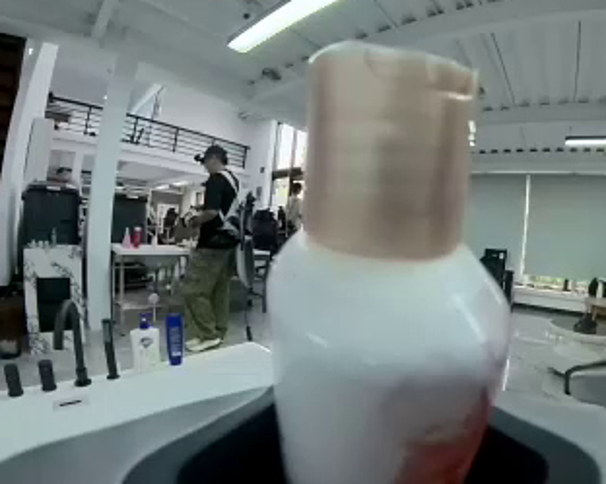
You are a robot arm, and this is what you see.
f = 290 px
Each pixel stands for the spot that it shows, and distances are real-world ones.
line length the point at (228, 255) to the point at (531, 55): 3.3 meters.
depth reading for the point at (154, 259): 2.9 meters.
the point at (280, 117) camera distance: 4.0 meters.
